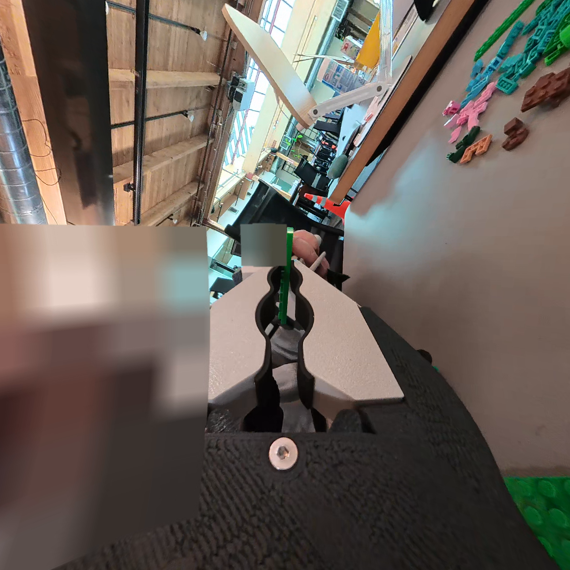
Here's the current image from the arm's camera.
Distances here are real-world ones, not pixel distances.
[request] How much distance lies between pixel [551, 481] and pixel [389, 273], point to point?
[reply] Around 20 centimetres, point to point.
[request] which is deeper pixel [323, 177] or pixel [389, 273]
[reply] The more distant is pixel [323, 177].
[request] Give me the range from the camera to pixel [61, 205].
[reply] Depth: 245 centimetres.
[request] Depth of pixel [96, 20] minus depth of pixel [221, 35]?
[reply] -302 centimetres.
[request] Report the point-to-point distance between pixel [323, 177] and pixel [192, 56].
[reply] Around 305 centimetres.
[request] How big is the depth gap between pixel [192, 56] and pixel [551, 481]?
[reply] Something like 411 centimetres.
